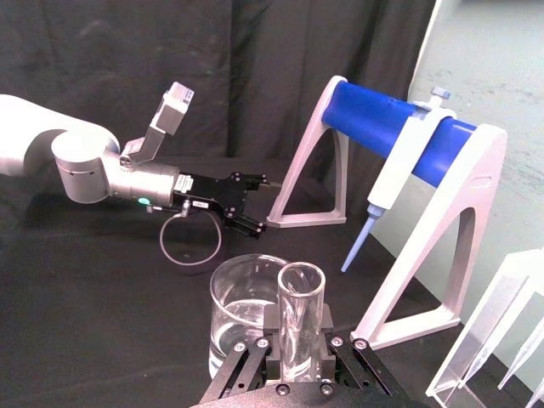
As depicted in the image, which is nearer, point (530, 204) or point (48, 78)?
point (530, 204)

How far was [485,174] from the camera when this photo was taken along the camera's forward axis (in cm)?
32.6

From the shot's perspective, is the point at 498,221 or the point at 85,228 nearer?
the point at 85,228

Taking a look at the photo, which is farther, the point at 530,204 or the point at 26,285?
the point at 530,204

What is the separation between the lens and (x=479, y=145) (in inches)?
12.16

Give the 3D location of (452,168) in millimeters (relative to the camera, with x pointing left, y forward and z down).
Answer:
(-178, 327, -35)

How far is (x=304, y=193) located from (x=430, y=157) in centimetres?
43.8

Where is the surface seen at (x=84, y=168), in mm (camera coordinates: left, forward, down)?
(232, 413, -45)

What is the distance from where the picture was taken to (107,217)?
1.890 feet

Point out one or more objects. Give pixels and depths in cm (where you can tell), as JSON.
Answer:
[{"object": "test tube", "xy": [299, 297], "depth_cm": 11.9}, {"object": "beaker", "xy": [233, 297]}]

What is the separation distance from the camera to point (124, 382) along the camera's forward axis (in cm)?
33.4

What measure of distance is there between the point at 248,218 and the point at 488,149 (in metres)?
0.282

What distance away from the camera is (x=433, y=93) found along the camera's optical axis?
1.122ft

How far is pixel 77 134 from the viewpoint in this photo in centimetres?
42.5

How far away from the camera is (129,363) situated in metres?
0.352

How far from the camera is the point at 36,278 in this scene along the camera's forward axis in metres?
0.434

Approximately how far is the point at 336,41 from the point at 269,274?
0.701m

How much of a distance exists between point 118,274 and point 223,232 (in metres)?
0.185
